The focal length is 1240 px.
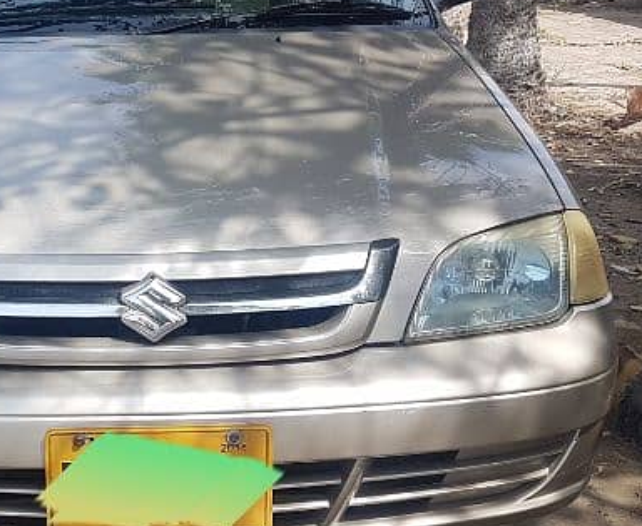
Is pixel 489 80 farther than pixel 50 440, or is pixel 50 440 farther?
pixel 489 80

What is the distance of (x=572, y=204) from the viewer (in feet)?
8.56

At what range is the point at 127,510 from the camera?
2.21 metres

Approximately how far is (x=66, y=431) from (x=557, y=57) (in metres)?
9.82

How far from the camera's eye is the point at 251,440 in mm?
2215

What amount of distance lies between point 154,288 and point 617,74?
28.1 feet

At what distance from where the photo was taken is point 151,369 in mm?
2231

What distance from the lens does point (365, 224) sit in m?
2.39

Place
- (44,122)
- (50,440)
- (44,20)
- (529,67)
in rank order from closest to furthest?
(50,440) < (44,122) < (44,20) < (529,67)

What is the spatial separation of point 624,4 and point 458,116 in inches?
547

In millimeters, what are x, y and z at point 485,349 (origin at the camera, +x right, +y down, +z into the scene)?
(309, 163, 2389)

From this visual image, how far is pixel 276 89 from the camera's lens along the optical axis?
9.43ft

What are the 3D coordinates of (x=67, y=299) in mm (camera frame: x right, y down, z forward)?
(-458, 67, 2222)

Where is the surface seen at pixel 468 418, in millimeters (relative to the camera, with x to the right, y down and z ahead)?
(270, 285, 2332)

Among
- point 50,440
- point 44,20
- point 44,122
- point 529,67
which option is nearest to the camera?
point 50,440

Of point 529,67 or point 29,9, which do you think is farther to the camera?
point 529,67

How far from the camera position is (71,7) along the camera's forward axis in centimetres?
327

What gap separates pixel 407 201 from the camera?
2.48 m

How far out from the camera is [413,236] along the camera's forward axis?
7.87ft

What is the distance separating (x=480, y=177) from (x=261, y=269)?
579 millimetres

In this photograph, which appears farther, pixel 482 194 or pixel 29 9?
pixel 29 9

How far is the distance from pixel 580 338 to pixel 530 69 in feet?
18.9

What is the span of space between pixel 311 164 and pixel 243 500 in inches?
28.4
